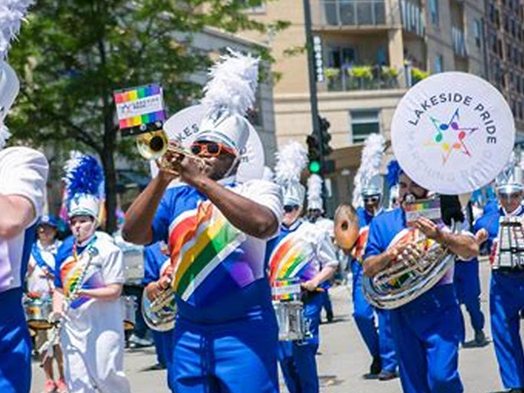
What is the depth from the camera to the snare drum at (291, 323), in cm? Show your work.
Edge pixels: (287, 300), (294, 340)
Physical size across the line of sight ≈ 30.7 cm
Apparent size = √((294 − 287)² + (340 − 300)²) = 41 px
Focal length ≈ 1310 px
Distance from the camera = focal length × physical size / apparent size = 1310 × 30.7 / 41 = 980.9 cm
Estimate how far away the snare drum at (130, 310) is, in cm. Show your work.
Edge pixels: (129, 295), (132, 330)
Physical size across the line of sight ≈ 29.7 cm
Apparent size = √((132 − 129)² + (330 − 295)²) = 35 px
Distance from the camera = focal length × physical size / apparent size = 1310 × 29.7 / 35 = 1111.6 cm
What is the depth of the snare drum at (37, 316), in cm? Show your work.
Edge pixels: (37, 298), (37, 330)
Physical size across the line of sight ≈ 29.0 cm
Apparent size = 330 − 298 = 32 px
Distance from the camera = focal length × physical size / apparent size = 1310 × 29.0 / 32 = 1187.2 cm
